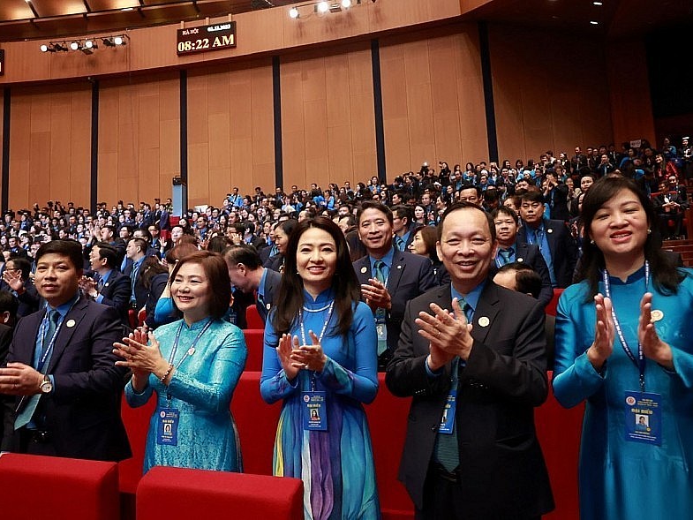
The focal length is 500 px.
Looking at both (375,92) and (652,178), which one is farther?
(375,92)

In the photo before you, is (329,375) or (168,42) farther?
(168,42)

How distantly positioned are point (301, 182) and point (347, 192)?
3.09m

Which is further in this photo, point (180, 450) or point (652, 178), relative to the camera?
point (652, 178)

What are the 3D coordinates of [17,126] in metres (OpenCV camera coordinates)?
(-9.32, -3.77, 14.17)

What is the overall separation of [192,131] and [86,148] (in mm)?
3161

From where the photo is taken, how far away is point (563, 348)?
1.23 meters

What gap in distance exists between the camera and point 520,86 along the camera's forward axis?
12.0m

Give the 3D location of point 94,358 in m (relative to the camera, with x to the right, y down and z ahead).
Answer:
(-0.83, 0.33, 1.66)

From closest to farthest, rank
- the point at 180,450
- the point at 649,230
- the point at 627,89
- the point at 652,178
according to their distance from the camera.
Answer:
the point at 649,230 → the point at 180,450 → the point at 652,178 → the point at 627,89

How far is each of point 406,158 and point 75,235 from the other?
25.1 feet

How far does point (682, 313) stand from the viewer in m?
1.12

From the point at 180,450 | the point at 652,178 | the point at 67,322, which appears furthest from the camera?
the point at 652,178

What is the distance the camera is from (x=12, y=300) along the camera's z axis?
2.70 metres

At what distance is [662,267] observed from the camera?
1176 millimetres

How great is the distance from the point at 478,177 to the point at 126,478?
8586 millimetres

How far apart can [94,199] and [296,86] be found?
642 cm

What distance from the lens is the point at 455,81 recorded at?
12077 millimetres

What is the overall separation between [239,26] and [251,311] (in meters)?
11.4

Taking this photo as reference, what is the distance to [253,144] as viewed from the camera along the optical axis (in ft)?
43.8

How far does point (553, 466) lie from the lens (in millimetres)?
1743

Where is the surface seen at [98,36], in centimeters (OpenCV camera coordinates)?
(-692, -623, 1398)

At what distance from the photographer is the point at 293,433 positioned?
4.60 feet
